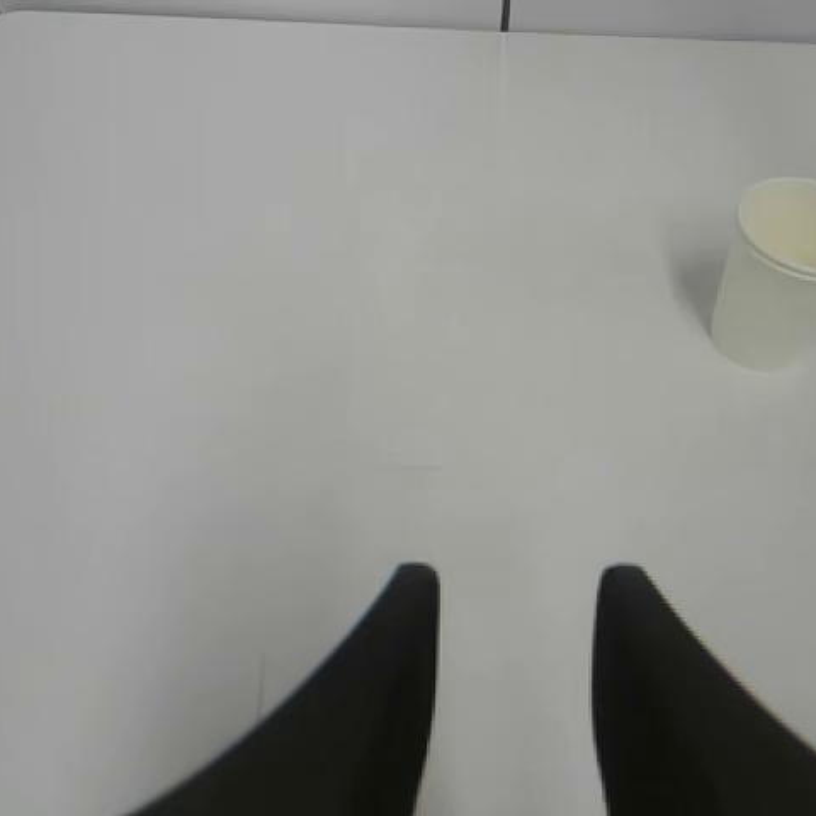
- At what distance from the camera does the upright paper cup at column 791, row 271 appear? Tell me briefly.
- Approximately 41 cm.
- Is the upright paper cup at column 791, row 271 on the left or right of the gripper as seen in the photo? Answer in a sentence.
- I'm going with right.
